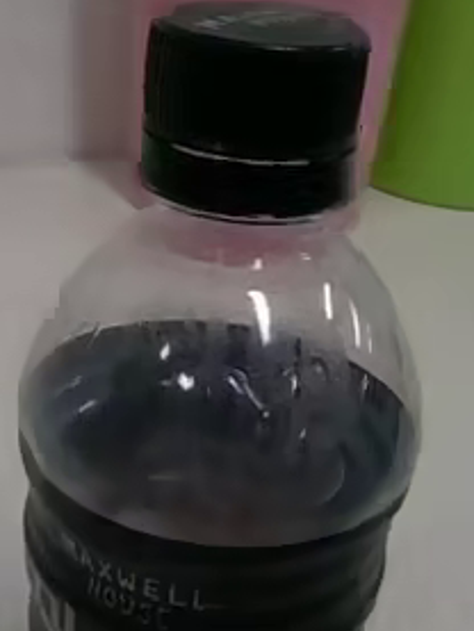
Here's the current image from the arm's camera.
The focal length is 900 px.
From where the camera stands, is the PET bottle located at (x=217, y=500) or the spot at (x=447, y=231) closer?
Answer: the PET bottle located at (x=217, y=500)
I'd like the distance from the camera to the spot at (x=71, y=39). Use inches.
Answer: 23.4 inches
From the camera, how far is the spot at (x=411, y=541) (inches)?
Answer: 11.8 inches
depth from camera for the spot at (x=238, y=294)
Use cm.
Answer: 13.0 centimeters
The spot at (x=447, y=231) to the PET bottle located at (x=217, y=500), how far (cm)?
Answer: 47.1 centimeters
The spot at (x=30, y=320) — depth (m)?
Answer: 0.424 meters
